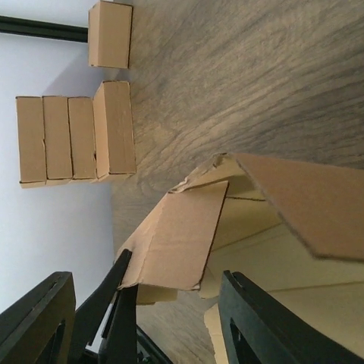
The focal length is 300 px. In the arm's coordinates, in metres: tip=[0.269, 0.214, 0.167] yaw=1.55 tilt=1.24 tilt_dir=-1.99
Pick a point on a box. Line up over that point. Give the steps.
Box: pixel (178, 235)
Spot straight below the gripper: (191, 282)
Offset right in the picture ≈ -0.022 m
Offset up in the picture ≈ 0.011 m
Picture right, in the arm's axes = (cos(yaw), sin(yaw)) = (cos(1.55), sin(1.55)) = (0.021, 1.000)
Picture up, in the arm's axes = (-sin(yaw), cos(yaw)) = (-1.000, 0.021)
Move = offset right · picture right + offset up · picture up = -0.022 · (0.021, 1.000) + 0.011 · (-1.000, 0.021) = (-0.011, -0.022) m
New position = tip + move = (0.269, 0.214) + (-0.011, -0.022) = (0.258, 0.192) m
Distance to move = √((-0.011)² + (-0.022)²) = 0.025 m
Lined up already (within 0.02 m)? 0.025 ≥ 0.02, so no
